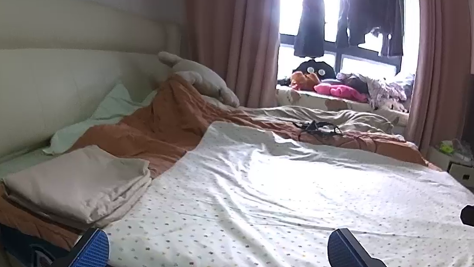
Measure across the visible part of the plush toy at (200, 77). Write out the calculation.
Actual span: about 58.0 cm
Endpoints: (166, 51), (238, 106)
Span in the image = sqrt((238 - 166)^2 + (106 - 51)^2) = 91 px
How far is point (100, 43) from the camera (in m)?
1.18
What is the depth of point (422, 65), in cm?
148.9
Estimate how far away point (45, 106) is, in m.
0.87
